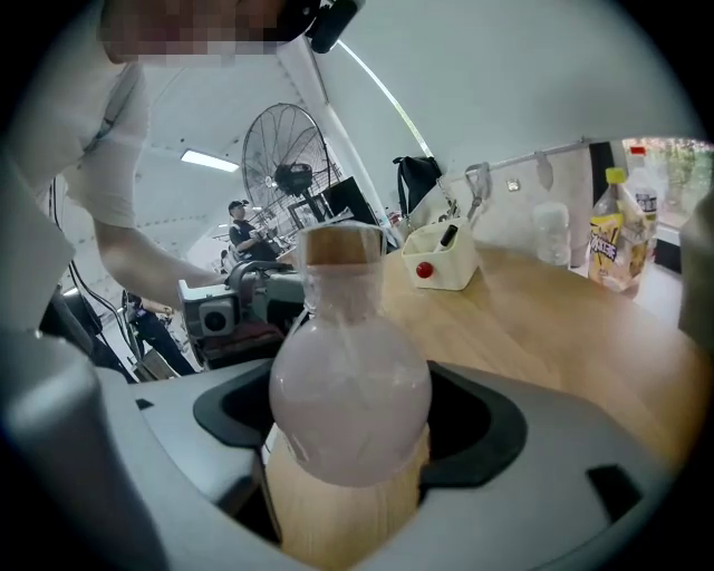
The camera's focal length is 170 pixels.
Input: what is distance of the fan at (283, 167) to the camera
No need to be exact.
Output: 79 centimeters
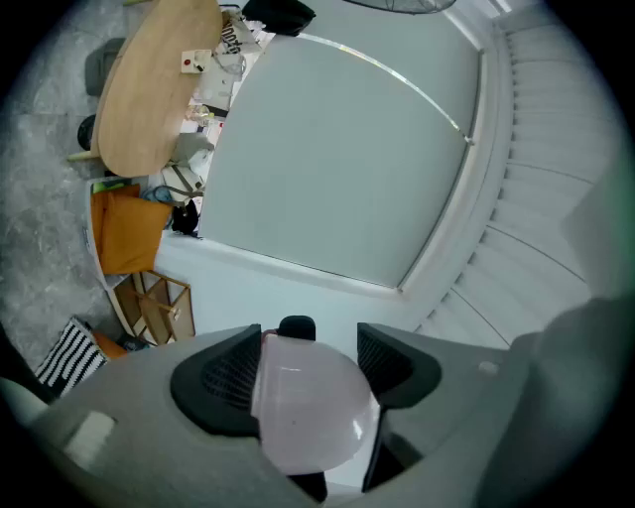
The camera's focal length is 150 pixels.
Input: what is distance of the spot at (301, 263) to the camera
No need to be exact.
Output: 121 centimeters
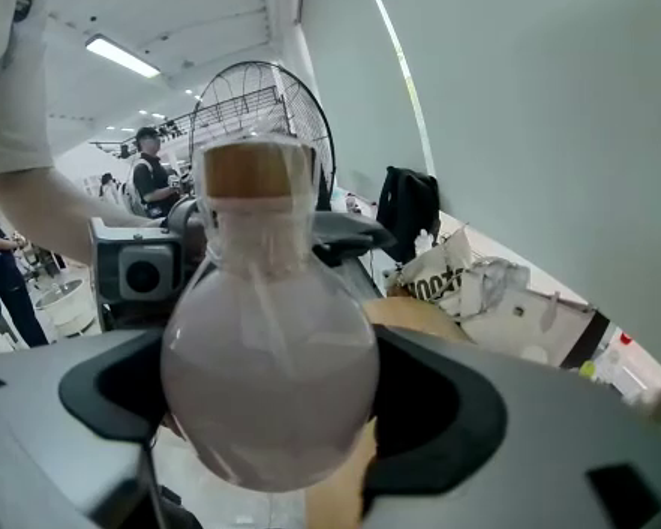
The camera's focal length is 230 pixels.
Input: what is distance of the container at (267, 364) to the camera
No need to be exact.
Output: 7 centimeters
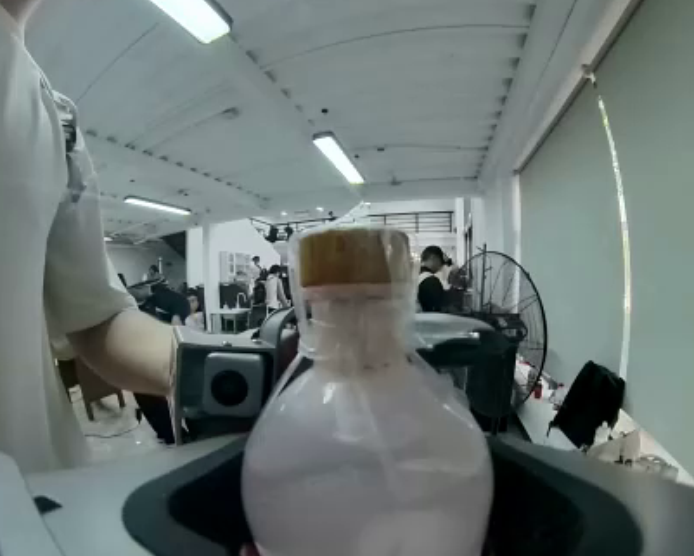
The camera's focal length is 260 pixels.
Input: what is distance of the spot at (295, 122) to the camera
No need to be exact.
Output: 245 centimeters
